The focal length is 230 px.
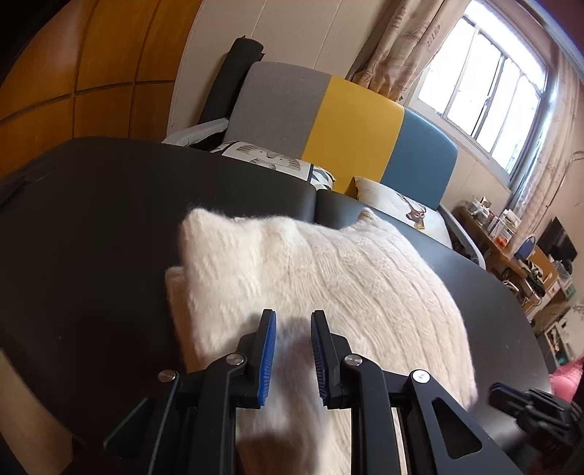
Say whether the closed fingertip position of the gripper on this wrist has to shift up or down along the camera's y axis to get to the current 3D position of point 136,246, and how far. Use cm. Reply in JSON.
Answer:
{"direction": "up", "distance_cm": 4.5}

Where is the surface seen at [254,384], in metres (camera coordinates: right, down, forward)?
(-0.013, 0.044, 0.066)

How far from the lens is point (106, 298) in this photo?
156mm

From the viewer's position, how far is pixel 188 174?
14.12 inches

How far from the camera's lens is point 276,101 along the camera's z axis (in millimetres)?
818

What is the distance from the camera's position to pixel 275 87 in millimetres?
794

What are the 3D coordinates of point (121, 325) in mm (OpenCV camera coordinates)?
(-148, 61, 146)

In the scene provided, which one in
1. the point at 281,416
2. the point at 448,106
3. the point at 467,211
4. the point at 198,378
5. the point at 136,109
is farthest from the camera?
the point at 467,211

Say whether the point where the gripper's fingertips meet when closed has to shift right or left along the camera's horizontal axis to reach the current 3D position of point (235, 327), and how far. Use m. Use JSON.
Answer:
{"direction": "left", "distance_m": 0.030}

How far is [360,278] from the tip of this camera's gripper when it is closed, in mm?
63

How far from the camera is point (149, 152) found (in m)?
0.395

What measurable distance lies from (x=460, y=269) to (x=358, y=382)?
1.821ft

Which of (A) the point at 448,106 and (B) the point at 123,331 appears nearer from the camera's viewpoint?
(B) the point at 123,331

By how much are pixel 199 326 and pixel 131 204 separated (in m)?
0.258

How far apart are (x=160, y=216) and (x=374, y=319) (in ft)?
0.905

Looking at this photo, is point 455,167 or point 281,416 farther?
point 455,167

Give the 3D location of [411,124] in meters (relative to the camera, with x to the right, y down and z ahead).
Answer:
(0.561, -0.614, 0.805)

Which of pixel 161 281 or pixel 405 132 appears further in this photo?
pixel 405 132

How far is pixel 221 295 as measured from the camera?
0.124 meters

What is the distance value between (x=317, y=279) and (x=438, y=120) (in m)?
1.451

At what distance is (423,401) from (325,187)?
0.772 m

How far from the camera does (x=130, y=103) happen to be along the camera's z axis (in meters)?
0.692

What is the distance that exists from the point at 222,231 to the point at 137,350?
122 millimetres

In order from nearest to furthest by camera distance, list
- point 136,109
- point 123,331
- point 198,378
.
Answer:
point 198,378, point 123,331, point 136,109

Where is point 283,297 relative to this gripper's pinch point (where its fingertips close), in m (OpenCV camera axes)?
(-0.005, -0.008, 0.007)

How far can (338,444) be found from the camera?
0.082 meters

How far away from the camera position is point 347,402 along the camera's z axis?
6.4 cm
